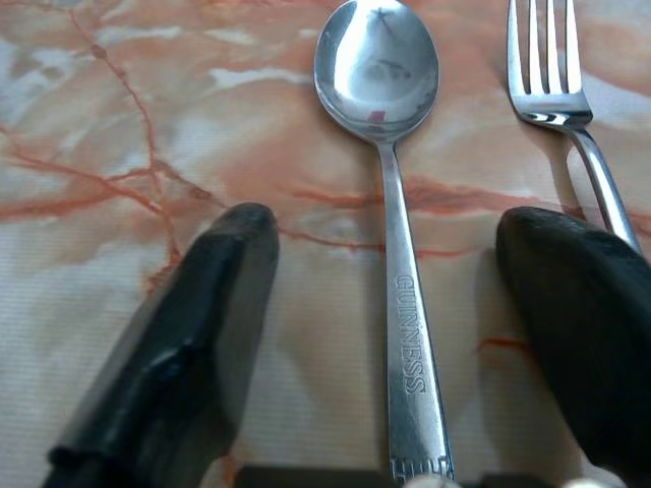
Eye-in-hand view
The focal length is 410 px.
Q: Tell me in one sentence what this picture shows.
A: A metal spoon and a fork lie on a marble-patterned surface, with the two dark fingers of a gripper reaching in on either side of the spoon.
Q: The surface at [324, 357] — depth? Round it. Reply in plain English.
A: Somewhere near 0.09 m.
Q: Compared with the spoon located at [392, 203], is the surface at [232, 129] closer to the camera? Return a boolean.
A: false
Q: how far away is the fork located at [566, 102] from the camera in this shot
Round it. Reply in plain English.
A: Somewhere near 0.13 m.
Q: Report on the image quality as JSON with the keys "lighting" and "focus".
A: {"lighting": "soft and fairly even, with bright reflections on the metal", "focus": "slightly soft overall, but objects are clearly recognizable"}
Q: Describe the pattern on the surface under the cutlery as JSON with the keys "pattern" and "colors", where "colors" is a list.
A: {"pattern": "marbled with veins", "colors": ["cream", "peach", "reddish-orange"]}
